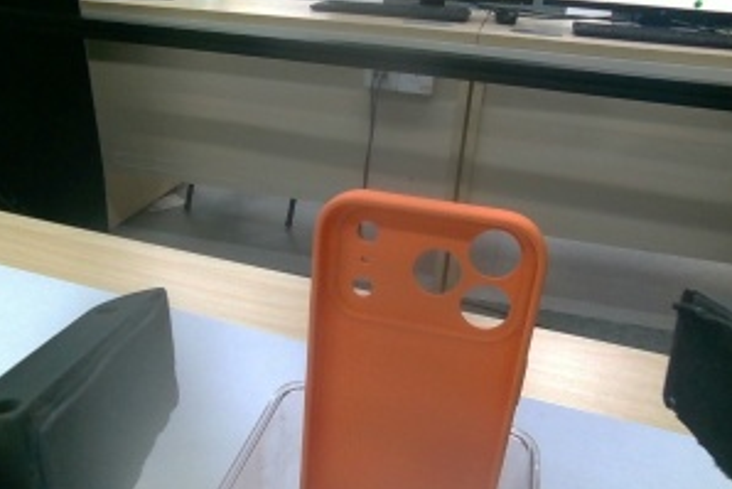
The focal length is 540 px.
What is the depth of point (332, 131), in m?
1.429
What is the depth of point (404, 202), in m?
0.172
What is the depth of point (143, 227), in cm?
195.1
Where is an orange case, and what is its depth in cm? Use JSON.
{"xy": [413, 374], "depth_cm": 19.4}
